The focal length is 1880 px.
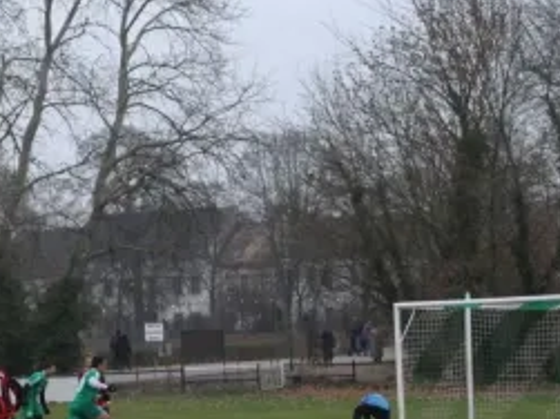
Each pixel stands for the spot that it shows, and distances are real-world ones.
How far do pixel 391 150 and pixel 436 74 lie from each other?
3.39 meters

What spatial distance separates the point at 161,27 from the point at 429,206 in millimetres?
12317

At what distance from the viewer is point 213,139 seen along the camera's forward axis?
66542 millimetres

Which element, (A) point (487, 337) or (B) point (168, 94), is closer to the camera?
(A) point (487, 337)

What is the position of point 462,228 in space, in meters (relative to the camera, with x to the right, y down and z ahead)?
(6.03, 0.63, 62.56)

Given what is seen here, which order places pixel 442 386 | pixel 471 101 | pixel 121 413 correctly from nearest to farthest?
pixel 442 386 → pixel 121 413 → pixel 471 101

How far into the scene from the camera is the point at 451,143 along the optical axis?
63112 millimetres

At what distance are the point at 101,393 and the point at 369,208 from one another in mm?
34242

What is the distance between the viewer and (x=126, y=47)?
6873cm

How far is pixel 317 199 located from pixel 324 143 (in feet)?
11.4

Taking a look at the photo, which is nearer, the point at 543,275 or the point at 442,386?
the point at 442,386

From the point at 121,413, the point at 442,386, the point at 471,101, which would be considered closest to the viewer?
the point at 442,386

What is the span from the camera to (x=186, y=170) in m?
67.1

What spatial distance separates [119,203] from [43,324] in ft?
18.0

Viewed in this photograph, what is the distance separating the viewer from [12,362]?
69.8 m

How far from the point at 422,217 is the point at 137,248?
34.9 ft

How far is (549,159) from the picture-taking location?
205 feet

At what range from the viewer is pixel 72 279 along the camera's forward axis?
69996 millimetres

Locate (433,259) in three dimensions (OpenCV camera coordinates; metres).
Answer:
(5.18, 1.70, 63.73)

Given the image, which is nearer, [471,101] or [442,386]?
[442,386]

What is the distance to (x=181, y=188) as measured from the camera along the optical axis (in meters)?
67.0

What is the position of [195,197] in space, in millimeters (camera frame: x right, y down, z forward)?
(-3028, -440, 67183)

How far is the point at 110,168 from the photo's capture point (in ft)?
223
